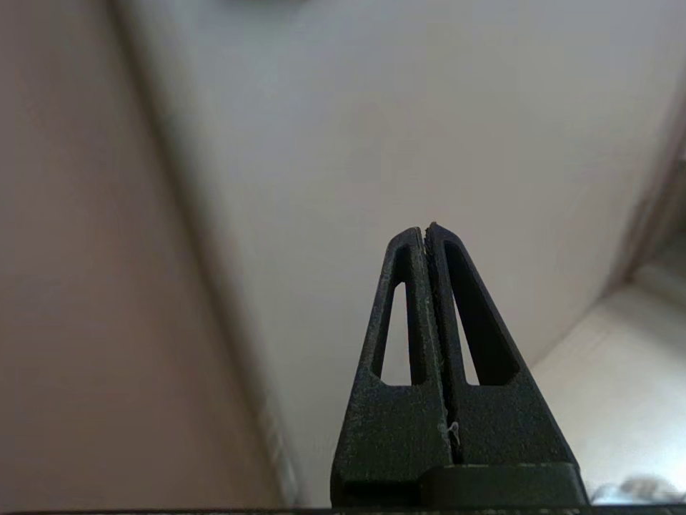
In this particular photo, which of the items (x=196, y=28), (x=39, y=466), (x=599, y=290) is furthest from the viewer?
(x=599, y=290)

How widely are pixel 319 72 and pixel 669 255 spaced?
117.7 centimetres

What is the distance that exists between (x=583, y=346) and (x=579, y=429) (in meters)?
0.21

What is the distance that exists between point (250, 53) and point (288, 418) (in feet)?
1.18

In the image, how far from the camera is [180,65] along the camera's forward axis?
0.934ft

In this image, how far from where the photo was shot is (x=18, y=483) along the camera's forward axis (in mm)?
433

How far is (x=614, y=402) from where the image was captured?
2.999ft

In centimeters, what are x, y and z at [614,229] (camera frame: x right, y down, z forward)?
(59.1, -6.0, 97.0)

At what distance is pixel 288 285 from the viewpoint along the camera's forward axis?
413mm

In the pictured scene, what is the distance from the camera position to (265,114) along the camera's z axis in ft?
1.08

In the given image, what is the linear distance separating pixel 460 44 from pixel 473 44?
1.9cm

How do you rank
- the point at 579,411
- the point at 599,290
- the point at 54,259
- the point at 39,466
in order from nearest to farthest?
the point at 54,259
the point at 39,466
the point at 579,411
the point at 599,290

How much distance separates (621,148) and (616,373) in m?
0.49

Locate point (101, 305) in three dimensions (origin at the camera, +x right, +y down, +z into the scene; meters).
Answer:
(-0.198, 0.040, 0.399)

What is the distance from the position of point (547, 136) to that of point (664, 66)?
34.5cm

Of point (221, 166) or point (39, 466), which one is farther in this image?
point (39, 466)

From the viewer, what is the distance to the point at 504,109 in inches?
19.75

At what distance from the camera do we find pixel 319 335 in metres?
0.47

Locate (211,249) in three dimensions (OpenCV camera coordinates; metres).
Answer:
(-0.097, -0.006, 0.357)

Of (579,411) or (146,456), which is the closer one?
(146,456)

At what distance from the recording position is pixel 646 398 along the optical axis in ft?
3.00

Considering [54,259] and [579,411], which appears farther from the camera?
[579,411]

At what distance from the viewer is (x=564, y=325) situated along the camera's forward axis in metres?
1.04
